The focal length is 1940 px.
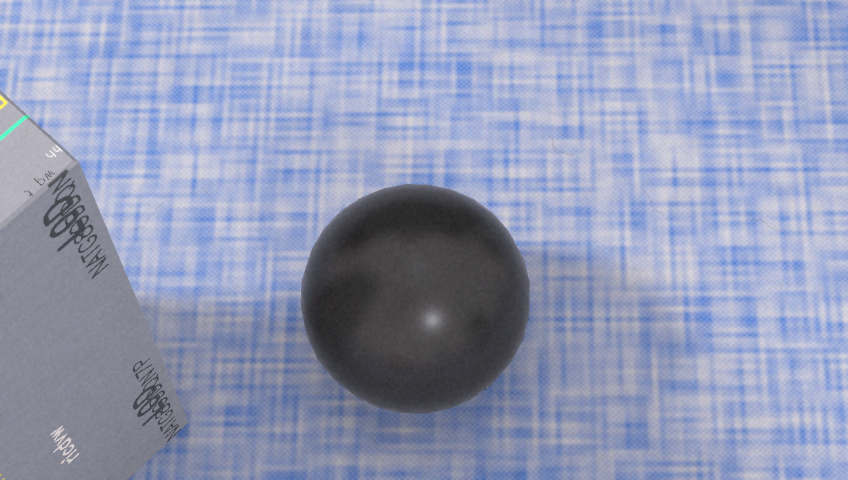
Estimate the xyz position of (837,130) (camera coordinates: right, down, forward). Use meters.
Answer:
(0.132, -0.035, 0.622)

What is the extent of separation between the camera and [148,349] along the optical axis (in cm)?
53.0

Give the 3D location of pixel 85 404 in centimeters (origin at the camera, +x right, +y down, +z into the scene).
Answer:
(-9.1, 4.4, 52.2)

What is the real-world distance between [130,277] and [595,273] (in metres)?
0.145

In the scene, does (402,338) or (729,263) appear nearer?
(402,338)

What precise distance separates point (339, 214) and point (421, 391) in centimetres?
5.7

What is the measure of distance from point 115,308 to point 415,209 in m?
0.093

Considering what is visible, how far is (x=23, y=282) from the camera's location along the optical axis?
0.453m

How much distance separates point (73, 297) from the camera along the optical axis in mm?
477

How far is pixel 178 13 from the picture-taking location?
651 millimetres

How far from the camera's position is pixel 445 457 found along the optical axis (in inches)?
22.80

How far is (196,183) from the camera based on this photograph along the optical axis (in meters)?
0.623

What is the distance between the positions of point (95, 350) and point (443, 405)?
0.344ft

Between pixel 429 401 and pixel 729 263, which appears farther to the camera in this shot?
pixel 729 263

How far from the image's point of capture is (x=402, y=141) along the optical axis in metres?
0.626

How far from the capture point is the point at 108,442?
55.0 cm

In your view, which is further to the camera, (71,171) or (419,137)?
(419,137)
